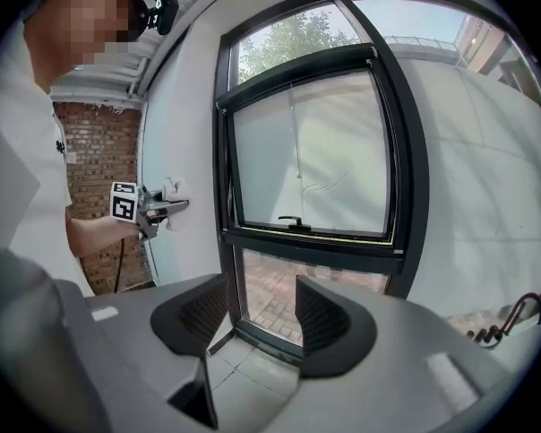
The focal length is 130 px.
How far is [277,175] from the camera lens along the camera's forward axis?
2.175 ft

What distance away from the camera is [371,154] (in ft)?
1.435

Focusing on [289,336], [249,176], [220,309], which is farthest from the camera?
[289,336]

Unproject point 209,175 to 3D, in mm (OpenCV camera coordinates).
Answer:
(-342, -229, 695)

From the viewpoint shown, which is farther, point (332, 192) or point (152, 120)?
point (152, 120)

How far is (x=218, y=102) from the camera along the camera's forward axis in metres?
0.594

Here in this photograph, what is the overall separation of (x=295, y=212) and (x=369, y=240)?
1.169 ft

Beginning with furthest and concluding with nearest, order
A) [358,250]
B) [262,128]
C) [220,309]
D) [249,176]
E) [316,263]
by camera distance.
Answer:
1. [249,176]
2. [262,128]
3. [316,263]
4. [358,250]
5. [220,309]

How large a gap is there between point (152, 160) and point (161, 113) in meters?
0.321

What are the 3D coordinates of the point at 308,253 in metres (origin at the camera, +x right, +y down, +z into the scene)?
(0.152, 0.147, 0.525)

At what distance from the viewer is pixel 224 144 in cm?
67.5

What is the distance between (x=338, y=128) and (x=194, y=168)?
0.704m

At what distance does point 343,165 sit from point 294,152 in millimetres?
227

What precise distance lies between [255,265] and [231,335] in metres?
0.629

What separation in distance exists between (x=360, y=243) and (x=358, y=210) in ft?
0.488

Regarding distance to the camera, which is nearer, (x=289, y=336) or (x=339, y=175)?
(x=339, y=175)

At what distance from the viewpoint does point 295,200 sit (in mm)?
651

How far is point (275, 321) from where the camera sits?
112.6cm

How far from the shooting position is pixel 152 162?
0.712 metres

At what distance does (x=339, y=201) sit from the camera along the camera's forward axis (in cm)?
55.0

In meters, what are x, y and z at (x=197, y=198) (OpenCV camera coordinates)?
(-0.384, -0.093, 0.656)

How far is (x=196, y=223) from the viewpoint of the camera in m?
0.662

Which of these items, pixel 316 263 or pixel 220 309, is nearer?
pixel 220 309
